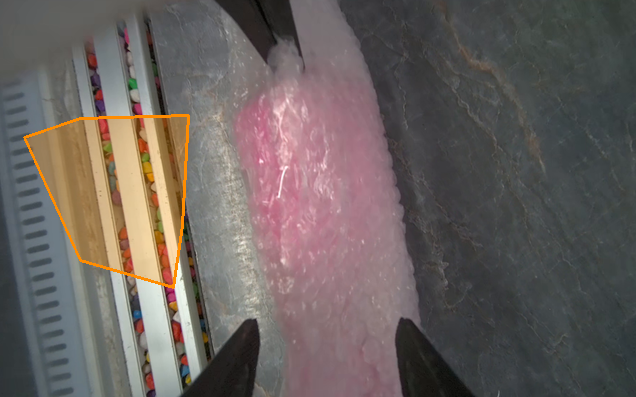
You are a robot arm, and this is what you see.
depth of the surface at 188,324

198 mm

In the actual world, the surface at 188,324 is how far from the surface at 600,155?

370 mm

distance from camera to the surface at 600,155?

198 mm

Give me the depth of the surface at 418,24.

203 mm

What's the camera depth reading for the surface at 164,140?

203 mm

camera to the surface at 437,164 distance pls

199 mm

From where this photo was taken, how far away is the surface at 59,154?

205 mm

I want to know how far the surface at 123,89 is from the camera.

206 mm

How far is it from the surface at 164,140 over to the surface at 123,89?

54 mm

